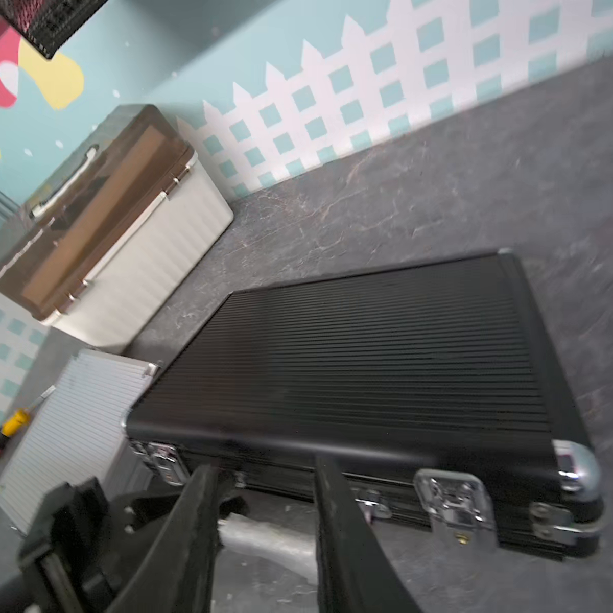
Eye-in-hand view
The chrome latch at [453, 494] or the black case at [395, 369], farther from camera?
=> I'd go with the black case.
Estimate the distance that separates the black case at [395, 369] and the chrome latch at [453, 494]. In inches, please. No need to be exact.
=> approx 3 inches
